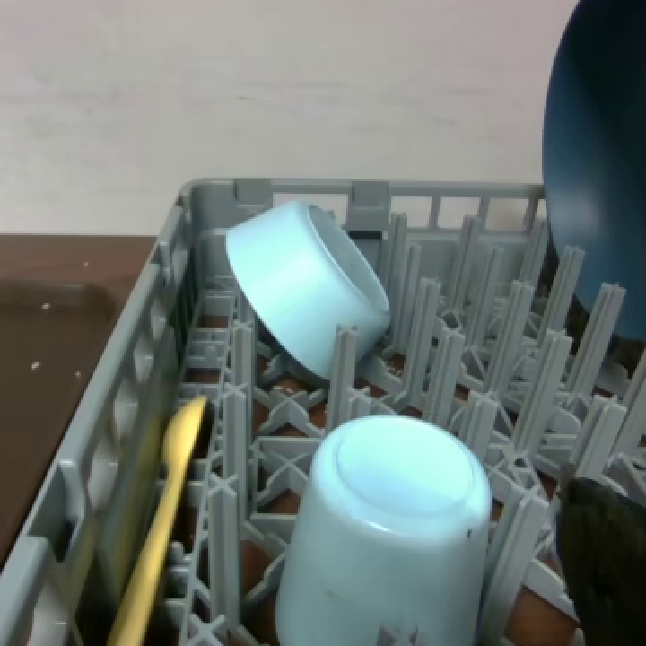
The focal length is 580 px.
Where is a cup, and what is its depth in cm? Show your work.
Position in the image: (381, 582)
Edges: (293, 531), (487, 531)
Size in the image = 487 − 293 = 194 px
True size ≈ 6.2 cm
Distance = focal length × true size / size in the image = 580 × 6.2 / 194 = 18.5 cm
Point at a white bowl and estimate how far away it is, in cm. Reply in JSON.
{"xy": [305, 277], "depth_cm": 31.8}
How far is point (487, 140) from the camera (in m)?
0.564
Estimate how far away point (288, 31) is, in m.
0.519
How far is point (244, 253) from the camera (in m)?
0.332
